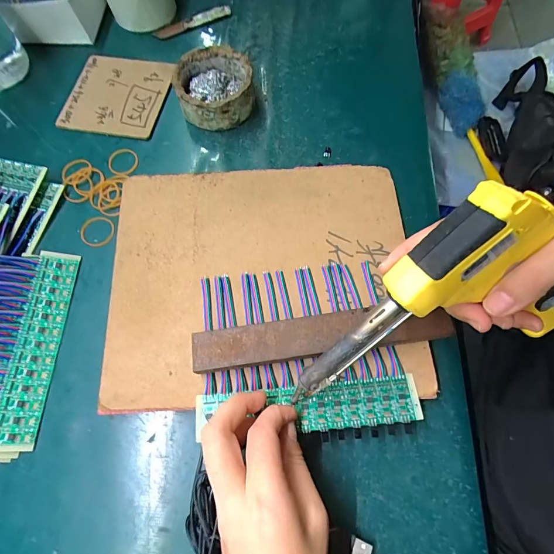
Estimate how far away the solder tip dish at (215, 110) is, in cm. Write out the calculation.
Edge pixels: (214, 45), (214, 131)
Actual span ≈ 9.4 cm
Apparent span = 131 − 45 = 86 px
Focal length ≈ 330 px
Depth = focal length × actual span / apparent span = 330 × 9.4 / 86 = 36.1 cm
